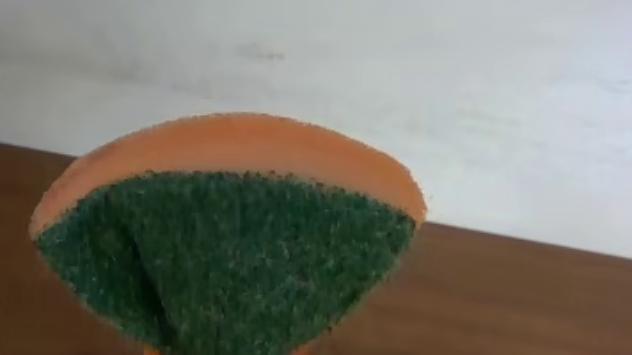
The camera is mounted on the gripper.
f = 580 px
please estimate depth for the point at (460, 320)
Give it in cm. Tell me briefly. The camera is separated from the point at (460, 320) by 54.5 centimeters.
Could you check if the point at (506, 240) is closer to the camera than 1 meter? Yes.
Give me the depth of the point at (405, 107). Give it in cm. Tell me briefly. Measured from the camera, the point at (405, 107) is 51.3 centimeters away.
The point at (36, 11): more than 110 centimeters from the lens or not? No.
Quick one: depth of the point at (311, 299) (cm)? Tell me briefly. The point at (311, 299) sits 7.6 centimeters from the camera.
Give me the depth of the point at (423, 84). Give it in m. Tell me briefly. The distance between the lens and the point at (423, 84) is 0.494 meters.
